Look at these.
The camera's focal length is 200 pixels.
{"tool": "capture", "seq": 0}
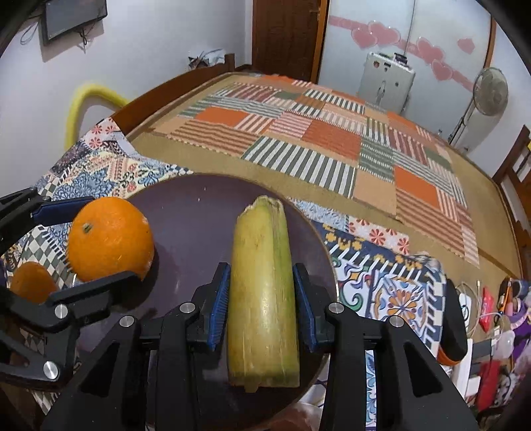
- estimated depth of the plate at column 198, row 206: 168 mm
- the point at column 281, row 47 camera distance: 1781 mm
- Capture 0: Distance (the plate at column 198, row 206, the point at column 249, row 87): 916 mm
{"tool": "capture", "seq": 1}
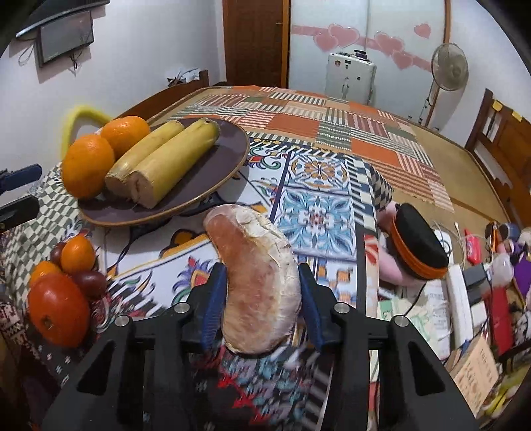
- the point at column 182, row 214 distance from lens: 164 mm
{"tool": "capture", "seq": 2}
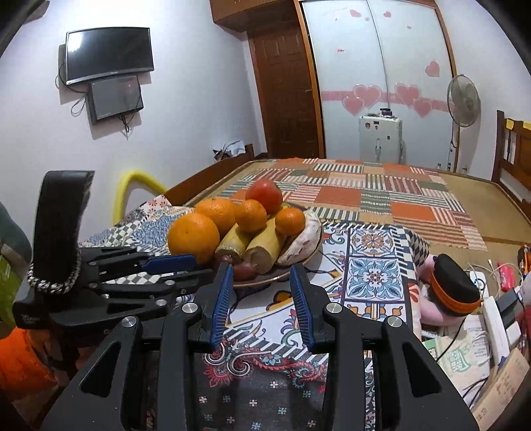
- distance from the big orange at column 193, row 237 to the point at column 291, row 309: 127 mm
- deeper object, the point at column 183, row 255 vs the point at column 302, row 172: the point at column 302, row 172
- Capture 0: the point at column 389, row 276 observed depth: 146 mm
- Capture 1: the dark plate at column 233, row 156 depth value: 182 mm
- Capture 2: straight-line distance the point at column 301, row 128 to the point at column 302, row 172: 1738 mm
